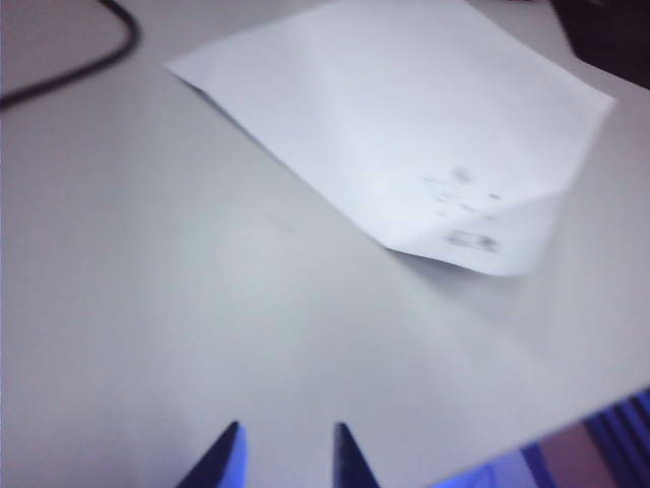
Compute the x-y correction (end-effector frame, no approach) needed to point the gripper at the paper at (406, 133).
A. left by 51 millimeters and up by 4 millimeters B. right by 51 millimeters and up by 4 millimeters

B. right by 51 millimeters and up by 4 millimeters

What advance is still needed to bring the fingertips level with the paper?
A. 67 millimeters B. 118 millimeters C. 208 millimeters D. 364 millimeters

C. 208 millimeters

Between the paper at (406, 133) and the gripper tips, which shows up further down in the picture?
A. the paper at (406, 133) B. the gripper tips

B. the gripper tips

